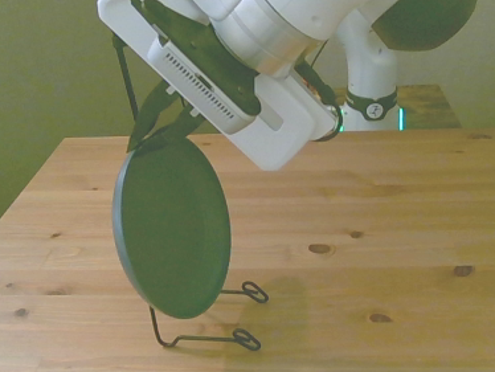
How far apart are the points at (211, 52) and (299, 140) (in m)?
0.102
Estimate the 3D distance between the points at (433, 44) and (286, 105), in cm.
13.7
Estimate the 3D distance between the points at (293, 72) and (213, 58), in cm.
6.4
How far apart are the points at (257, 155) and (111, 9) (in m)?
0.165
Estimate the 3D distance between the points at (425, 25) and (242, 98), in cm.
15.9
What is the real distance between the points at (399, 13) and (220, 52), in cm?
14.8
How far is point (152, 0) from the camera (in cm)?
39.8
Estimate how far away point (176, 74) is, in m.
0.427
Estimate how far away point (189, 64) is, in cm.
41.9
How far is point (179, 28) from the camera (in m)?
0.406
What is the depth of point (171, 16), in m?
0.402
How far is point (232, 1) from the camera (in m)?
0.360
